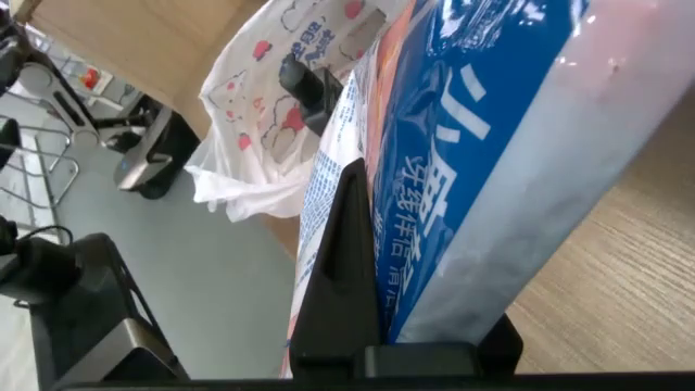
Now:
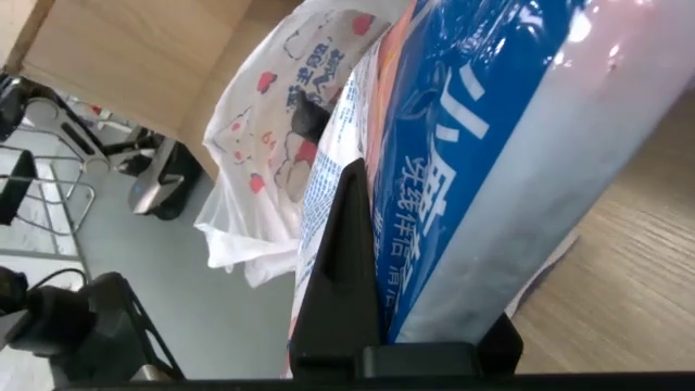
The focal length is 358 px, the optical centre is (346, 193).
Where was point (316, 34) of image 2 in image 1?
[310, 10]
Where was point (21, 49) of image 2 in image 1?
[33, 1]
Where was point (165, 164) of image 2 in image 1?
[155, 142]
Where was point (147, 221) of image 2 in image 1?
[131, 198]
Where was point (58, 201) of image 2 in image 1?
[39, 174]
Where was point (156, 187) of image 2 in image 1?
[144, 164]
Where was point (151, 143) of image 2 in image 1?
[142, 122]
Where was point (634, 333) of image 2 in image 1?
[546, 268]
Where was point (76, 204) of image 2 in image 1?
[58, 179]
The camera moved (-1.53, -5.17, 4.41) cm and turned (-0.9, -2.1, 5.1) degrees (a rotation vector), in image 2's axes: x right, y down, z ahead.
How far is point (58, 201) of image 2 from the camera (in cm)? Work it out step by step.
Match in image 1: (39, 174)
Lens distortion: small
Without the rotation = (39, 174) rotated by (0.9, 2.1, -5.1) degrees = (60, 195)
Disparity in y = 195 - 201 = -6 px, too small to triangulate
Depth by eye ≈ 274.9 cm
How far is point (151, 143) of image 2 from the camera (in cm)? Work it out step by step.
Match in image 1: (142, 122)
Lens distortion: small
Without the rotation = (142, 122) rotated by (0.9, 2.1, -5.1) degrees = (153, 135)
Disparity in y = 135 - 143 = -8 px, too small to triangulate
Depth by eye ≈ 181.7 cm
